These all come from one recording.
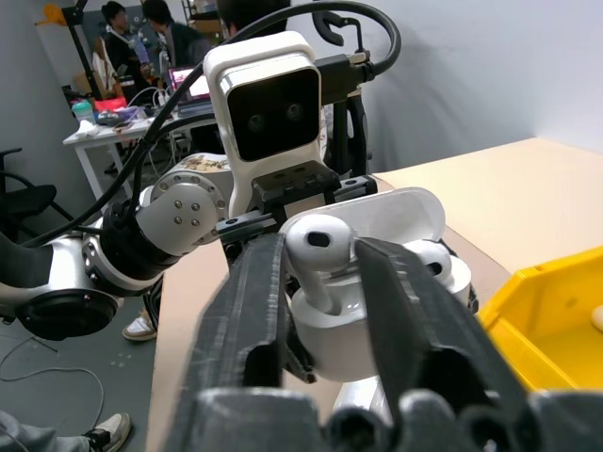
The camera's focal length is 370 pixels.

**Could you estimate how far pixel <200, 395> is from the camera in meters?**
0.052

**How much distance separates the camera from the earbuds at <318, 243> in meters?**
0.103

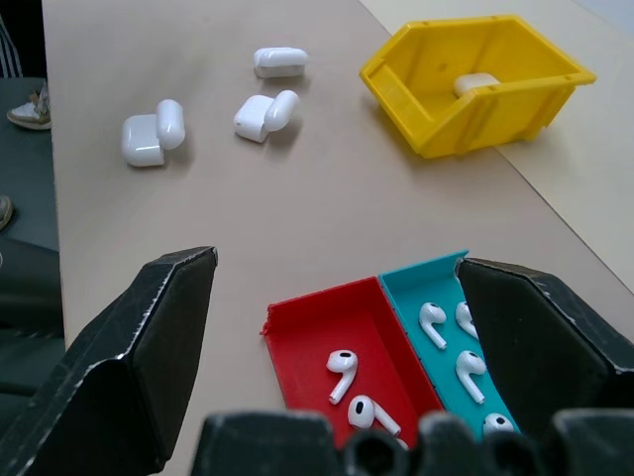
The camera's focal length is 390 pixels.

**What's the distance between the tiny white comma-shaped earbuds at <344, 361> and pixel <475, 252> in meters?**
0.141

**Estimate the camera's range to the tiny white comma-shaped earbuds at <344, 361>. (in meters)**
0.222

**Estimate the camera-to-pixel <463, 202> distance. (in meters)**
0.325

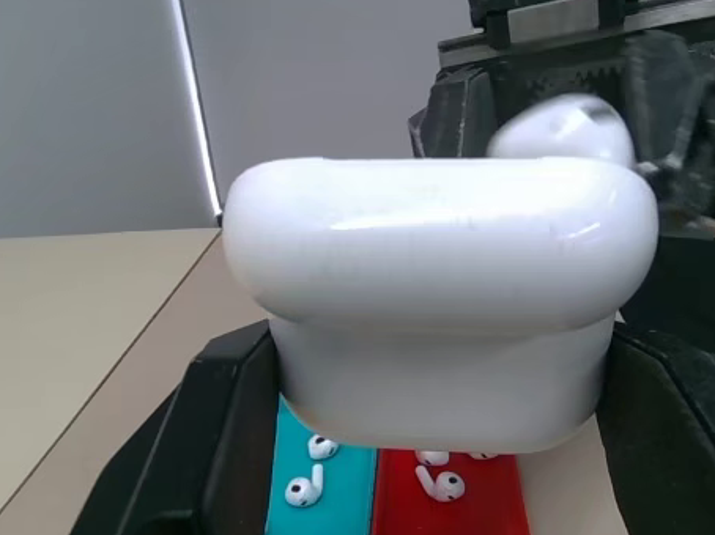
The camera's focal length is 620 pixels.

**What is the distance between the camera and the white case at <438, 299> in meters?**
0.074

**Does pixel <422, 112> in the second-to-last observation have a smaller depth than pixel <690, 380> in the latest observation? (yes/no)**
no

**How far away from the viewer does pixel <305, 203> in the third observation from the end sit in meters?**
0.162

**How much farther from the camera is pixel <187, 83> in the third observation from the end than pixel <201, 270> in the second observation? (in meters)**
0.126

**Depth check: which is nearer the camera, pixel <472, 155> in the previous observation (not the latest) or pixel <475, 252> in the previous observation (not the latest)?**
pixel <475, 252> in the previous observation (not the latest)

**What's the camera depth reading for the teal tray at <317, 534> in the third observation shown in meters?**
0.291

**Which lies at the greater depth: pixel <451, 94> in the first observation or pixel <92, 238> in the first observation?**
pixel <451, 94> in the first observation

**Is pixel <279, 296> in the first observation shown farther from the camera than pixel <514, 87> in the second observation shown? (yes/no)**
no

